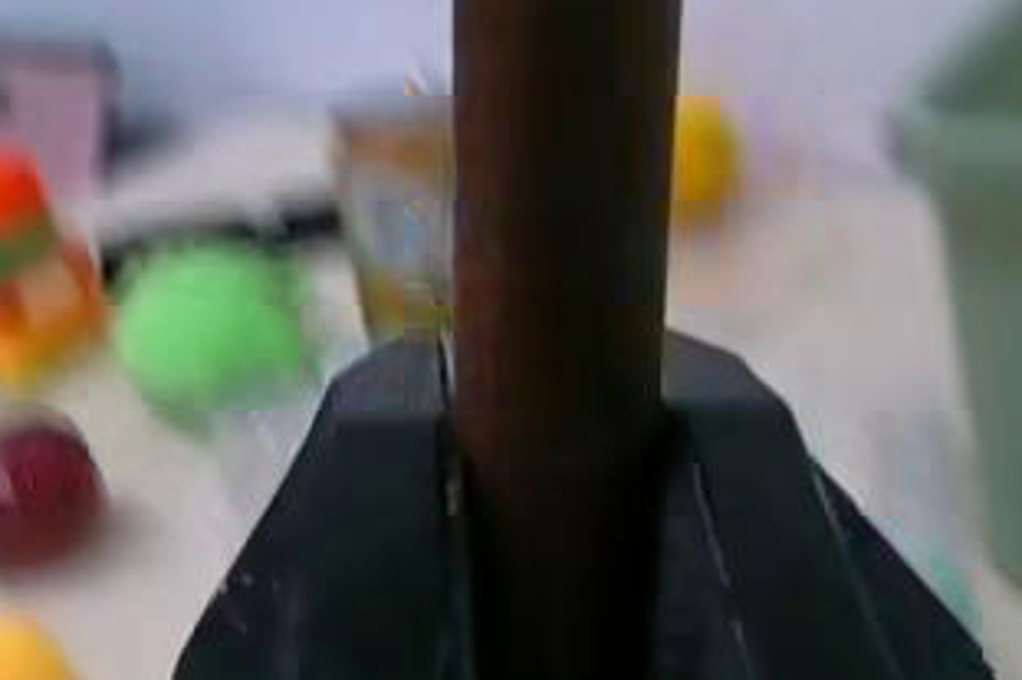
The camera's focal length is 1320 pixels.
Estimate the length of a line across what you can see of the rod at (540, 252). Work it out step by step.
Actual size ≈ 1.2 cm
Edge pixels: (458, 252), (665, 252)
Apparent size = 665 − 458 = 207 px
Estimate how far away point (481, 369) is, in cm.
7.5
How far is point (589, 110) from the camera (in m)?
0.070
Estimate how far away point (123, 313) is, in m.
0.627
